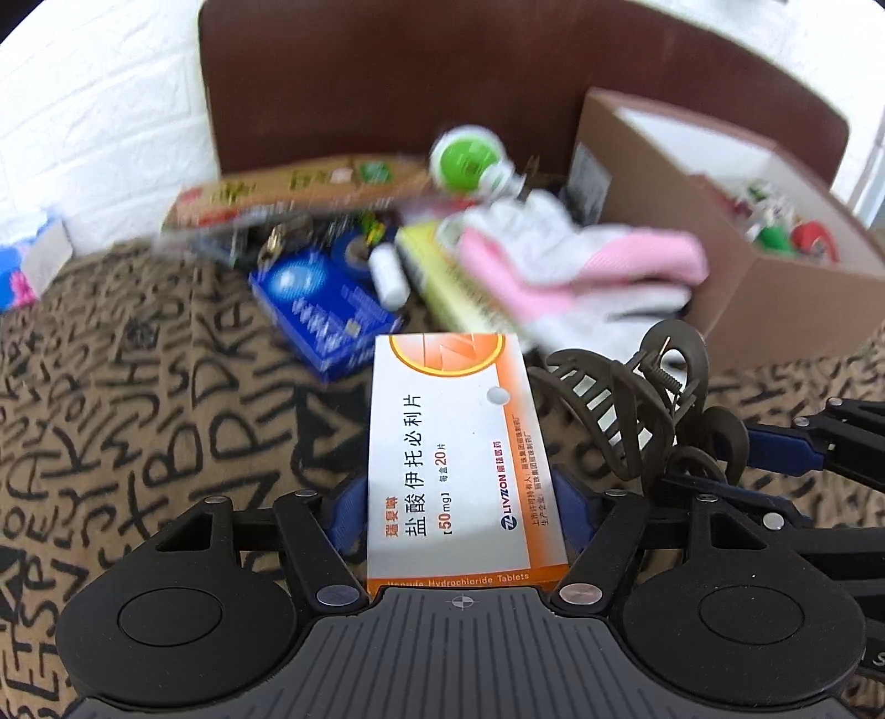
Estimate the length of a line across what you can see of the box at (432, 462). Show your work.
Real size ≈ 6.3 cm
Edges: (369, 465), (546, 458)
Size in pixels = √((546 - 369)² + (465 - 458)²) = 177 px
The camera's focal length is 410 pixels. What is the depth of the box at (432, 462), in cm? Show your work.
Depth = focal length · real size / size in pixels = 410 · 6.3 / 177 = 14.6 cm
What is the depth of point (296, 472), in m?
0.202
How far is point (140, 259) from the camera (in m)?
0.310
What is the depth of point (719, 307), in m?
0.215
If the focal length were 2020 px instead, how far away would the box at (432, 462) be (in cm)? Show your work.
Depth = focal length · real size / size in pixels = 2020 · 6.3 / 177 = 71.9 cm
